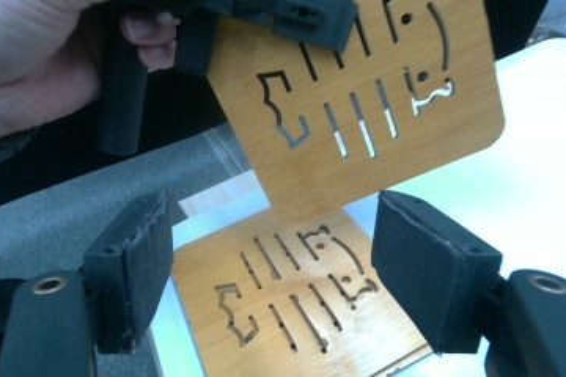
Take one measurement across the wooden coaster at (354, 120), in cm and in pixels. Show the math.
Actual size ≈ 14.6 cm
Opposite edges: (232, 124), (495, 82)
Size in pixels = √((495 - 232)² + (124 - 82)²) = 266 px
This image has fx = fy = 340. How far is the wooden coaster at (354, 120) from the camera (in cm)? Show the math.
Depth = focal length · actual size / size in pixels = 340 · 14.6 / 266 = 18.7 cm
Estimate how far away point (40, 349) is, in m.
0.050
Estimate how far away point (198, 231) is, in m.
0.292
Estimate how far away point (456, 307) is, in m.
0.068
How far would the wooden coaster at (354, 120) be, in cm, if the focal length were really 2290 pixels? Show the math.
Depth = focal length · actual size / size in pixels = 2290 · 14.6 / 266 = 125.7 cm
